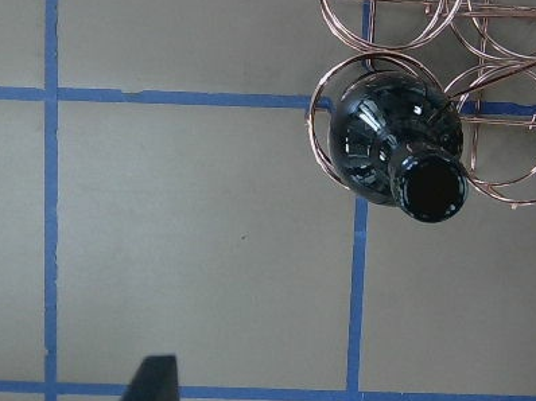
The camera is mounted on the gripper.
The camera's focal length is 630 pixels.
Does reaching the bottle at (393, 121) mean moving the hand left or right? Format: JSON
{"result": "right"}
